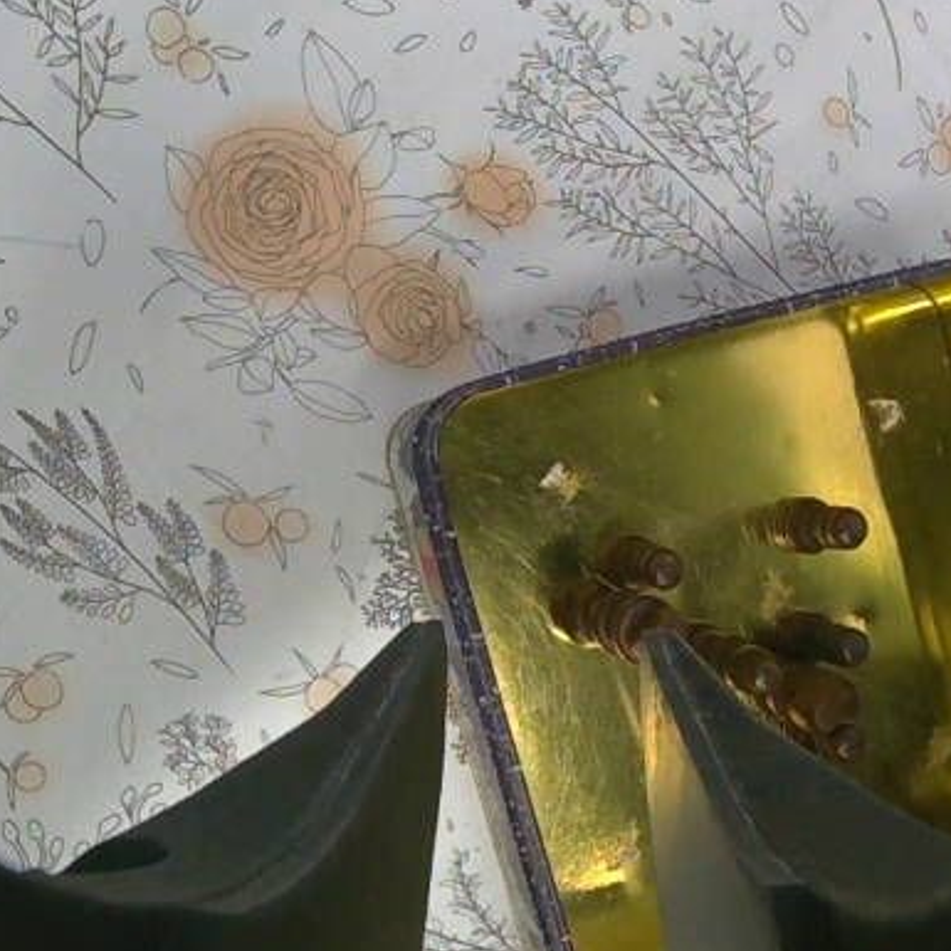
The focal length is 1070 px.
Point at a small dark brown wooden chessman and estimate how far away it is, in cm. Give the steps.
Pixel: (808, 524)
Edge pixels: (762, 524), (868, 524)
Size in pixels = 868 - 762 = 106 px
Real size ≈ 2.9 cm
Depth = focal length · real size / size in pixels = 1070 · 2.9 / 106 = 29.3 cm
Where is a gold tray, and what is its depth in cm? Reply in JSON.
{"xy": [883, 396], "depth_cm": 30.6}
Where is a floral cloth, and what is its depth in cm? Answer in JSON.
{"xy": [30, 211], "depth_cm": 24.2}
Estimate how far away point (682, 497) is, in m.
0.29
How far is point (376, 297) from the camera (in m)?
0.27
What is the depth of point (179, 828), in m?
0.08
